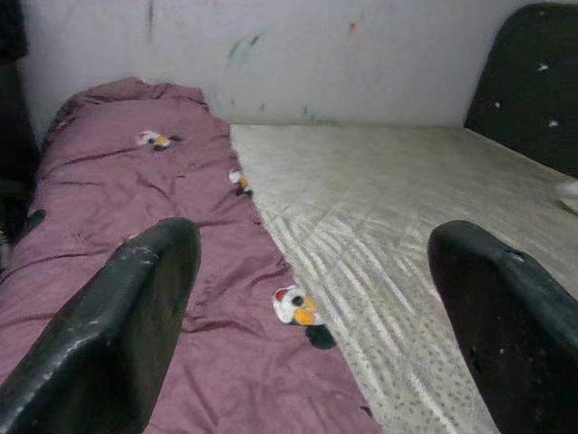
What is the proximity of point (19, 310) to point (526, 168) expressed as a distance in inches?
62.28

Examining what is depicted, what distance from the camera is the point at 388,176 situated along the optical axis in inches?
45.34

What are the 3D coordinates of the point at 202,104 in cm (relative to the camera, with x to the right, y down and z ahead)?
(-30.5, -38.5, 125.7)

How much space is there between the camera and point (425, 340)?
0.598 m

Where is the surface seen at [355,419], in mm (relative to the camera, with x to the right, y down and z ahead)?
(75, 240, 432)

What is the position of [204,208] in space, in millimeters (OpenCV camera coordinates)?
(-191, -18, 806)

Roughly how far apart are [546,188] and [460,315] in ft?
4.681

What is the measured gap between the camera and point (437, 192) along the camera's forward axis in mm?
1096

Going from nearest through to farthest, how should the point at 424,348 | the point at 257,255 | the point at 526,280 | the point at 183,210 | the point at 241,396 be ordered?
the point at 526,280 < the point at 241,396 < the point at 424,348 < the point at 257,255 < the point at 183,210

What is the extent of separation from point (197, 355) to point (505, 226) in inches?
33.45

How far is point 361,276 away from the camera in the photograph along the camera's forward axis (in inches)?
28.28

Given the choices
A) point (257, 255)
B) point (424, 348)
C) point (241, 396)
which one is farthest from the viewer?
point (257, 255)

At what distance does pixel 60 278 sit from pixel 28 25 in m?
0.876

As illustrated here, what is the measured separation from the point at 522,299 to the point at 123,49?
4.440ft

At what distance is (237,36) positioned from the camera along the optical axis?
1259 millimetres

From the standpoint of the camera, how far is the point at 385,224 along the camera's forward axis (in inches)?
35.22

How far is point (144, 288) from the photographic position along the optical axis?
2.63 inches

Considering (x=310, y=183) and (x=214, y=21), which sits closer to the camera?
(x=310, y=183)

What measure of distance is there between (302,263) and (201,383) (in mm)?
321

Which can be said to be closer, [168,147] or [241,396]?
[241,396]

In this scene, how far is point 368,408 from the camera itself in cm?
46.9

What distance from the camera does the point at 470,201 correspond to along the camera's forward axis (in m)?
1.069

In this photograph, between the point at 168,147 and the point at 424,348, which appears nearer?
the point at 424,348
